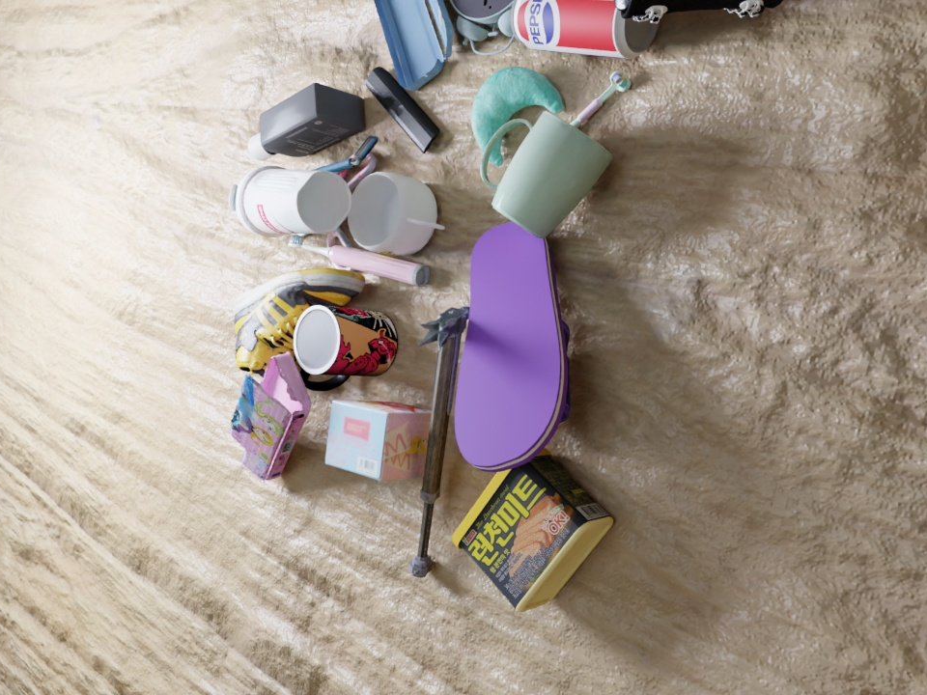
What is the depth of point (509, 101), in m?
0.94
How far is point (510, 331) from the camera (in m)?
0.86
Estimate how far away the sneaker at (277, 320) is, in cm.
115.2
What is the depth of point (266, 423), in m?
1.10
